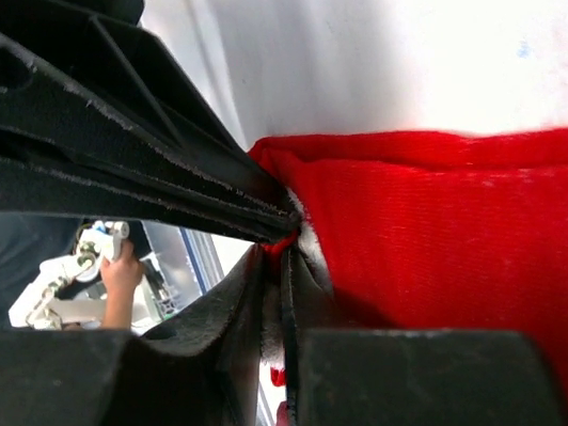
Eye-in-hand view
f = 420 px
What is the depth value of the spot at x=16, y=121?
84 millimeters.
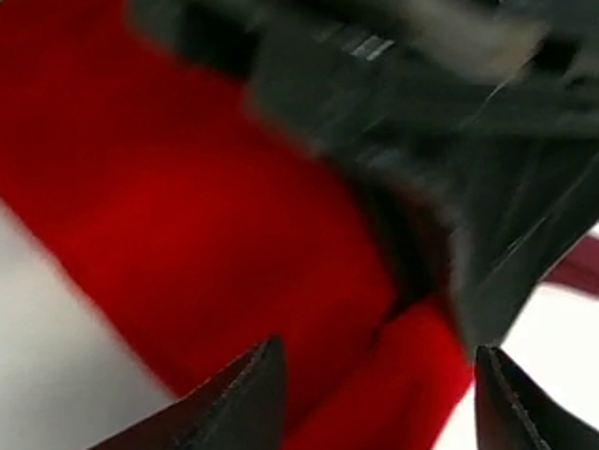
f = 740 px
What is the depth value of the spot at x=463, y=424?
217 millimeters.
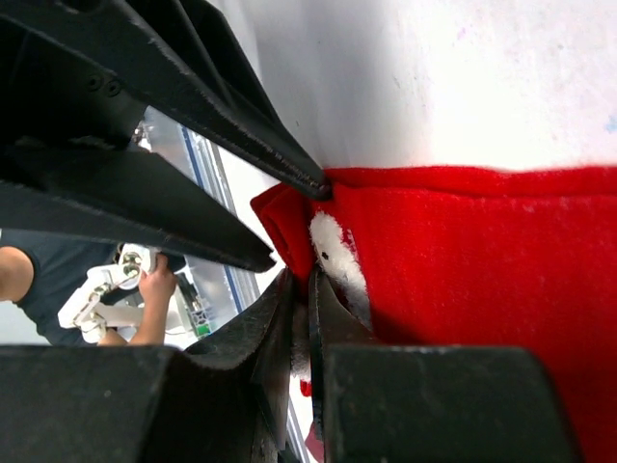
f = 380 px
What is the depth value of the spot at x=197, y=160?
336 millimeters.
